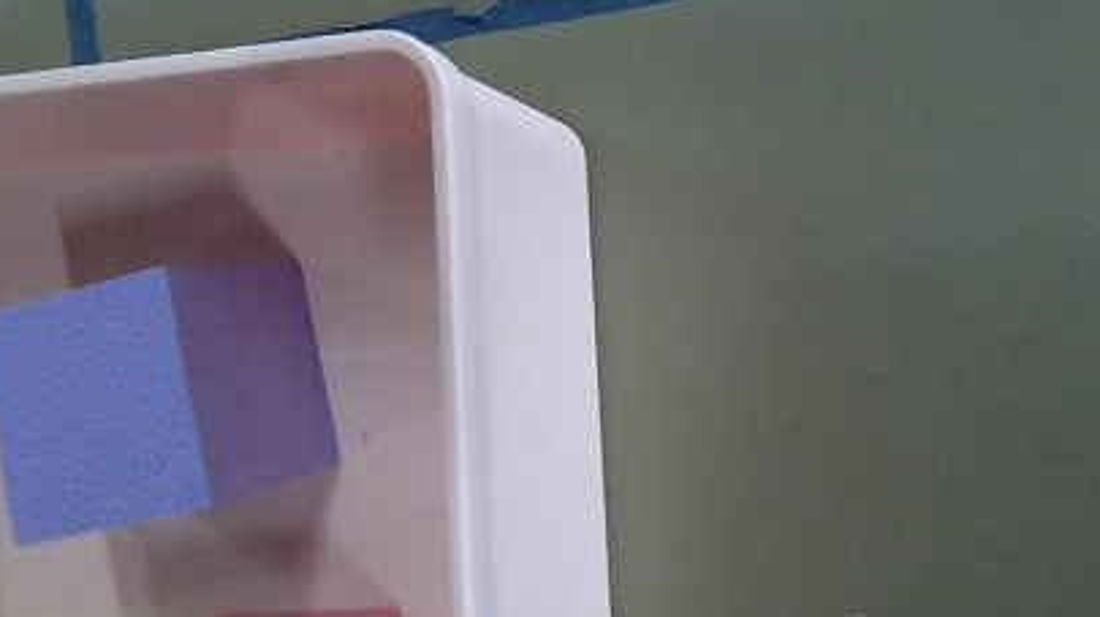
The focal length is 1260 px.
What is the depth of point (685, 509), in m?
0.34
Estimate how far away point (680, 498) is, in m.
0.34
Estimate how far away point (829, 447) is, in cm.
33.3
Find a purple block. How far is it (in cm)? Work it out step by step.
Position in the image: (156, 392)
Edges: (131, 275), (179, 513)
Span in pixels = √((179 - 131)² + (513 - 275)²) = 243 px
Physical span ≈ 6.0 cm
Depth = focal length × physical span / span in pixels = 1260 × 6.0 / 243 = 31.1 cm
